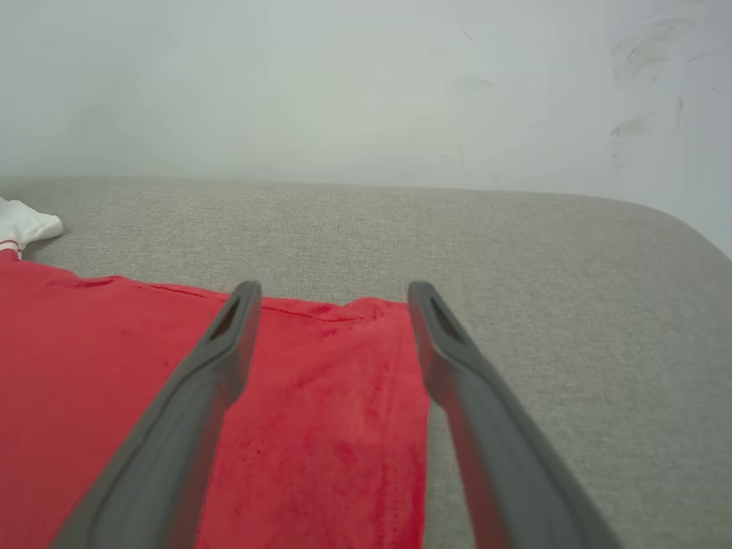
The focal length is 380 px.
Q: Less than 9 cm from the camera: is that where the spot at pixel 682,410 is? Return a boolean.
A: False
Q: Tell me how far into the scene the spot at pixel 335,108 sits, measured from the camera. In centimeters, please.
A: 48.2 cm.
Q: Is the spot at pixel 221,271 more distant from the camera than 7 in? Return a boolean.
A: True
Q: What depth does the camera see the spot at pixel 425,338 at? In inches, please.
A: 3.5 in.
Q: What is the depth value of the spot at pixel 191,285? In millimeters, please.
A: 237 mm.
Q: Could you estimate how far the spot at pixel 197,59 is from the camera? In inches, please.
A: 17.5 in.
